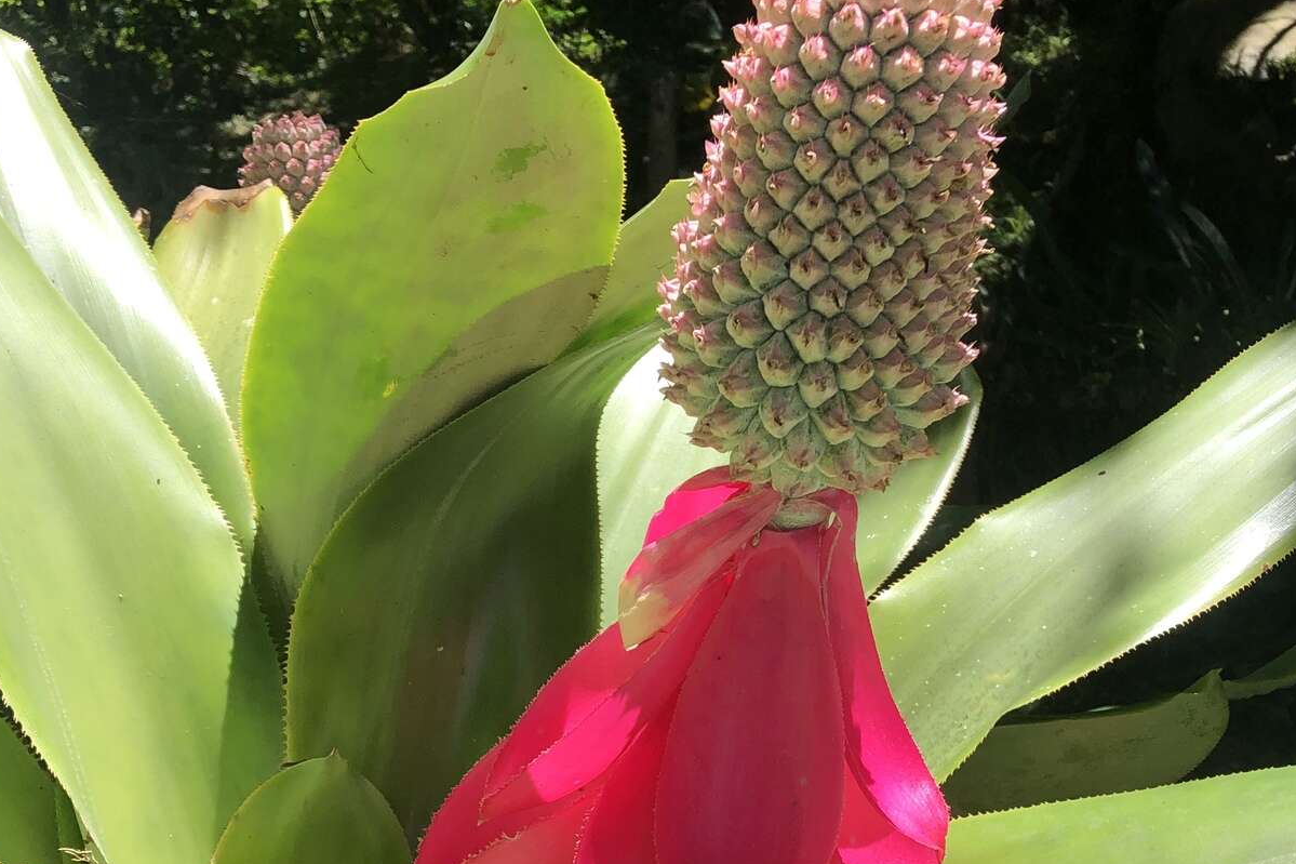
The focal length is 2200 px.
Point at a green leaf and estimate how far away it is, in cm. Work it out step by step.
Location: (430, 271)
Endpoints: (266, 529), (572, 64)
Size in pixels = sqrt((572 - 266)^2 + (529 - 64)^2) = 557 px
True size ≈ 16.5 cm
Distance = focal length * true size / size in pixels = 2200 * 16.5 / 557 = 65.2 cm
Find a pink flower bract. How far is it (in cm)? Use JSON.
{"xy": [709, 768], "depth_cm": 53.3}
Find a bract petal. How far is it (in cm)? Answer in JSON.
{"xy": [753, 743], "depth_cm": 53.2}
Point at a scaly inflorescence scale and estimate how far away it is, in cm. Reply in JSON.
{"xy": [842, 208], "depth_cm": 52.4}
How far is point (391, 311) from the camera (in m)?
0.67
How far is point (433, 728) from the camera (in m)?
0.72
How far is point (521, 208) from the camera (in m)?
0.64
